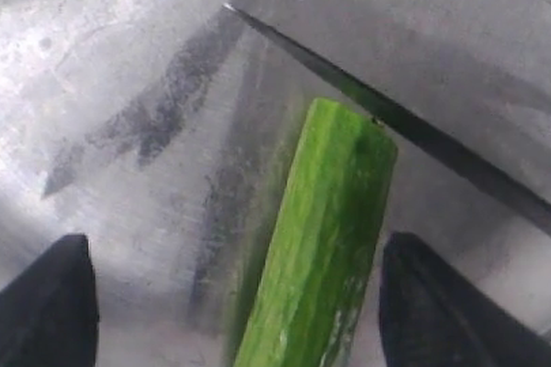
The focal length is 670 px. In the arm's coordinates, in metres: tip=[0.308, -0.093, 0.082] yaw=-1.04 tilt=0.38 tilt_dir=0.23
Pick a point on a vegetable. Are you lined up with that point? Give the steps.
Vegetable: pixel (314, 257)
Spot straight below the gripper: (211, 226)
Error right in the image ≈ 0.017 m
Error up in the image ≈ 0.002 m
Image right, in the arm's axes = (cos(yaw), sin(yaw)) = (cos(-1.04), sin(-1.04)) = (0.506, -0.862)
Image up, in the arm's axes = (-sin(yaw), cos(yaw)) = (0.862, 0.506)
Move = error right × image right + error up × image up = 0.017 × (0.506, -0.862) + 0.002 × (0.862, 0.506) = (0.010, -0.014) m
Goal = tip + move = (0.308, -0.093) + (0.010, -0.014) = (0.318, -0.107) m
Distance to move = √(0.010² + (-0.014)²) = 0.017 m
Lined up (within 0.02 m)? 0.017 < 0.02, so yes
